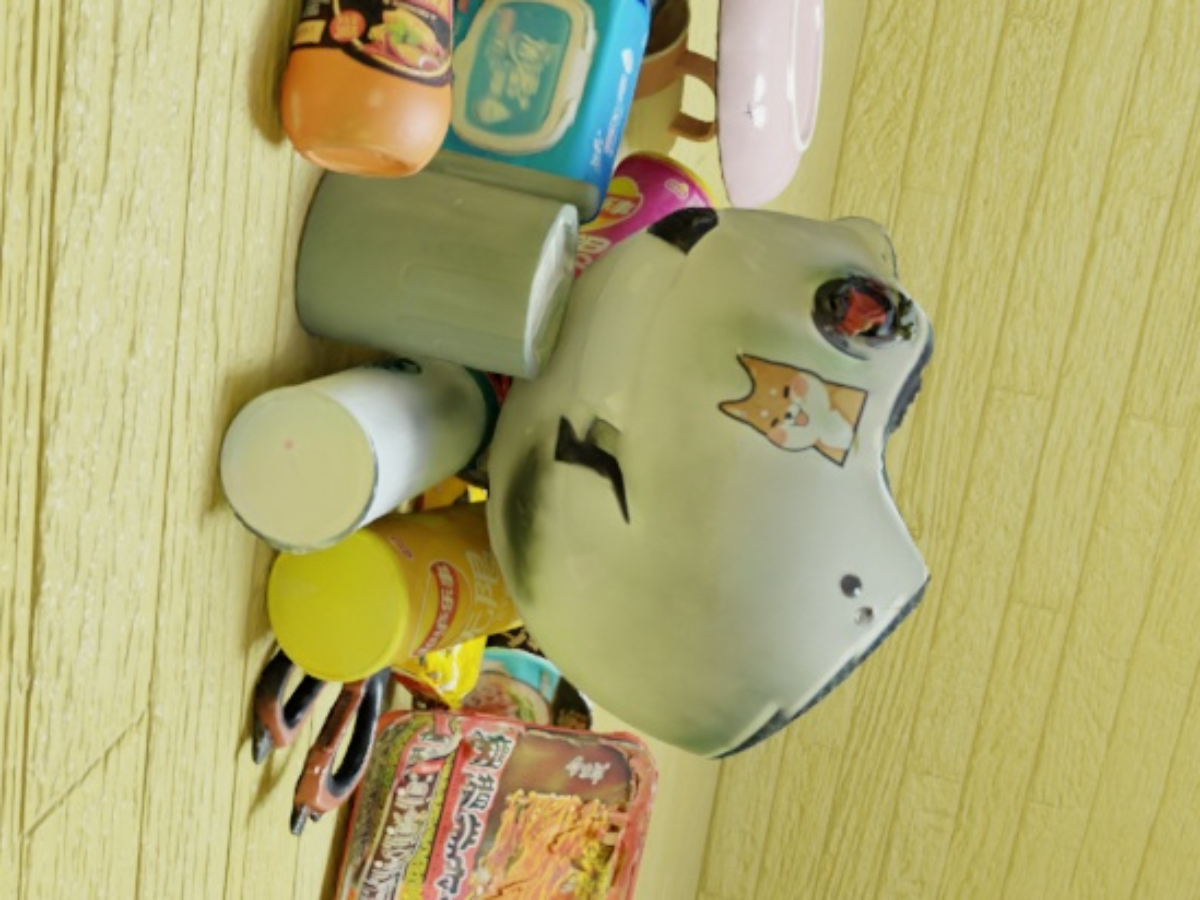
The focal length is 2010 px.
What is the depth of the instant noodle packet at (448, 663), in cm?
113.6
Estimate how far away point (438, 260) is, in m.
0.842
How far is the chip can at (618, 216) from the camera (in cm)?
110.5
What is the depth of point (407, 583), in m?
0.937
